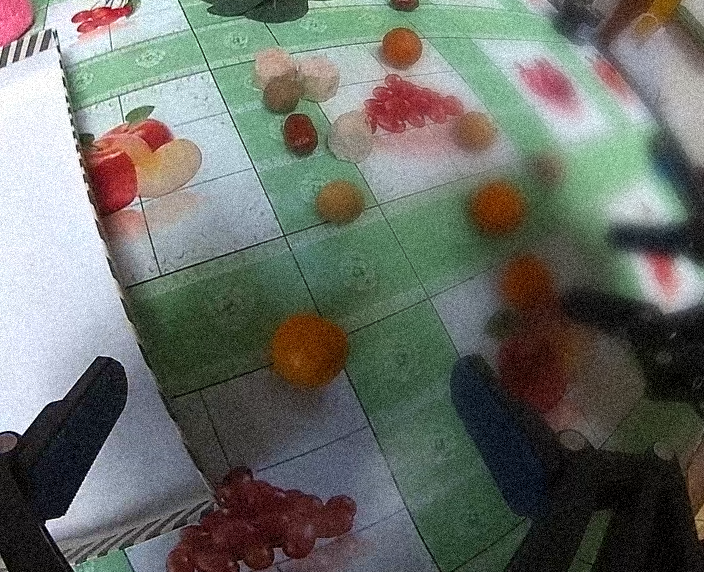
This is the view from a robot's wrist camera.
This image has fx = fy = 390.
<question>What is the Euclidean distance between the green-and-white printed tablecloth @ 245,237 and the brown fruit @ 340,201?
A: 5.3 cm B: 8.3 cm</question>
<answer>A</answer>
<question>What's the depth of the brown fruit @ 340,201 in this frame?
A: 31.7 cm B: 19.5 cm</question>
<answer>B</answer>
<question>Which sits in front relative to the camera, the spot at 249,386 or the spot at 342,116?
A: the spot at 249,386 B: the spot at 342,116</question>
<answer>A</answer>
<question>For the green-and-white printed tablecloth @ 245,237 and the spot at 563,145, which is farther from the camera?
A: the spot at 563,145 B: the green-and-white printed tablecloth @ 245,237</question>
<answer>A</answer>
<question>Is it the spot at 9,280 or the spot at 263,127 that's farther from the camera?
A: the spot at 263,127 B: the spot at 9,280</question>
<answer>A</answer>
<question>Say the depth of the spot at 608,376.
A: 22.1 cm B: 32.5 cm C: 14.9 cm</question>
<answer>A</answer>
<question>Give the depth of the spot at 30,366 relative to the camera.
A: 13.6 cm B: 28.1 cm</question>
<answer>A</answer>
